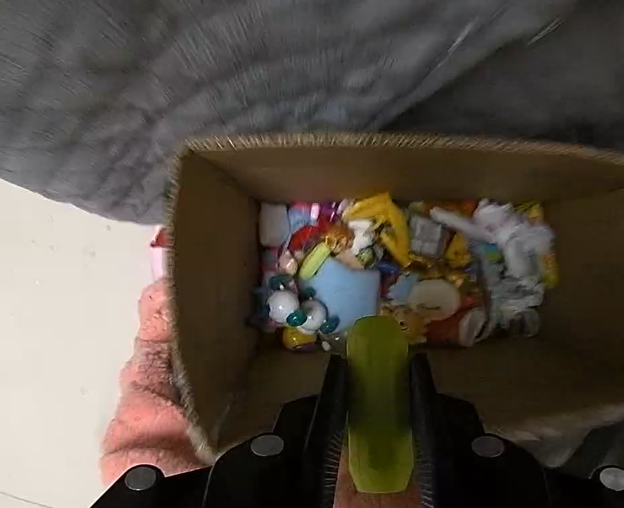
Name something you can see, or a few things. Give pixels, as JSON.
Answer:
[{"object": "trash-filled brown cardboard box", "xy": [216, 264]}]

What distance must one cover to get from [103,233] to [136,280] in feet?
0.295

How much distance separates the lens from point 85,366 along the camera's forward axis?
56.5 cm

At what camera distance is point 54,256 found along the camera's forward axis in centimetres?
56.8

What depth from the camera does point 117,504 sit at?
2.77 inches

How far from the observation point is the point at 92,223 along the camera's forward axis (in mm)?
562

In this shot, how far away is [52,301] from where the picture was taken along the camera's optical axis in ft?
1.867

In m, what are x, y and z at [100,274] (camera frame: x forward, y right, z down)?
(0.562, -0.319, 0.028)

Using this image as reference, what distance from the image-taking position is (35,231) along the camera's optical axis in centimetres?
56.9

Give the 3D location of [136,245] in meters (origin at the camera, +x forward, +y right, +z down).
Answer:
(0.550, -0.249, -0.013)

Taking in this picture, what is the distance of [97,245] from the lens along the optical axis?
56.1 centimetres

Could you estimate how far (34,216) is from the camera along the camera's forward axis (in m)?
0.568
